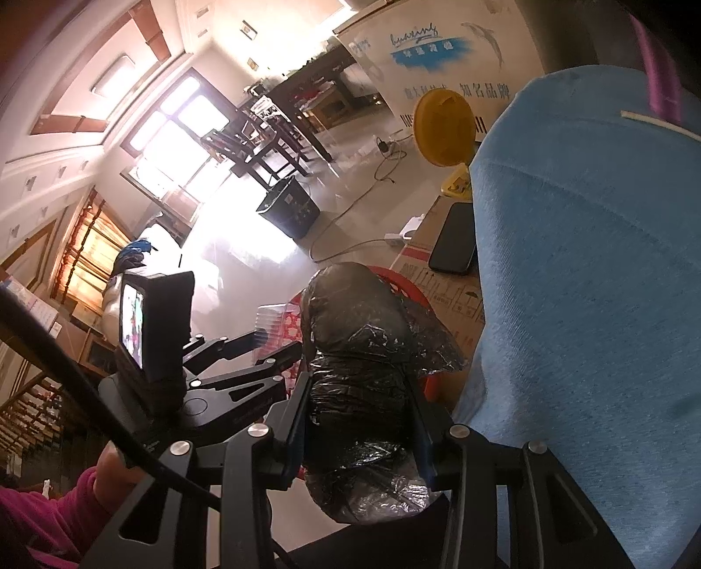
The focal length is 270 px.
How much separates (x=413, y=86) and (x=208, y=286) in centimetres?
211.4

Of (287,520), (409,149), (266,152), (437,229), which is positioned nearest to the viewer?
(437,229)

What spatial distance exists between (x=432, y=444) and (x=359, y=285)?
0.069m

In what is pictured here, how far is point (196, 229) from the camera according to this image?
3.506 metres

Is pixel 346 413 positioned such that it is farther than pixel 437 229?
No

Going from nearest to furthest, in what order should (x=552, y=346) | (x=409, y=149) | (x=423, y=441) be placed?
(x=423, y=441) < (x=552, y=346) < (x=409, y=149)

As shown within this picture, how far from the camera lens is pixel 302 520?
71.2cm

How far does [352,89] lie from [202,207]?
317.7cm

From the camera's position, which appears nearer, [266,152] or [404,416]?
[404,416]

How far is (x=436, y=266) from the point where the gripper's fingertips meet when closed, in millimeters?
269

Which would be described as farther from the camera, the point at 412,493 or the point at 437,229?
the point at 437,229

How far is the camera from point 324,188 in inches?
65.53

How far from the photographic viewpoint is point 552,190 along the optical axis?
12.5cm

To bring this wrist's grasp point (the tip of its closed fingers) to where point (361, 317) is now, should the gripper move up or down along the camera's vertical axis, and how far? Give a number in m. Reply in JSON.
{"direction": "up", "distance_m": 0.033}

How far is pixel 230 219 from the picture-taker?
2638mm

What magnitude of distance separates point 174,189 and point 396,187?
4.175 meters

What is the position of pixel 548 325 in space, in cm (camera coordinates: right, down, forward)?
(9.1, 0.8, 10.3)

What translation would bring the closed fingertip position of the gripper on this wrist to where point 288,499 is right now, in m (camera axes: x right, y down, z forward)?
(-0.241, 0.664, 0.657)

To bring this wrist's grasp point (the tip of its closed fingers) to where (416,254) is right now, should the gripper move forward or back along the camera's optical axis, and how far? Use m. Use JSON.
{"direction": "forward", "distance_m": 0.260}

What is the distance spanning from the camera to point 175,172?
3480mm

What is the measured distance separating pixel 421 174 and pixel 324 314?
50.56 inches

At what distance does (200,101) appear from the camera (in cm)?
301.6

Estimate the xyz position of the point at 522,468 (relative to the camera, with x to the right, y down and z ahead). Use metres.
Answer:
(0.048, 0.046, 0.055)

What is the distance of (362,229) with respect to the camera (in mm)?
1209

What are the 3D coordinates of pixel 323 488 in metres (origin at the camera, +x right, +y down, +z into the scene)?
(-0.011, 0.067, 0.083)

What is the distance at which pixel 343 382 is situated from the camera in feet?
0.304

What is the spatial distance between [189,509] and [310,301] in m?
0.090
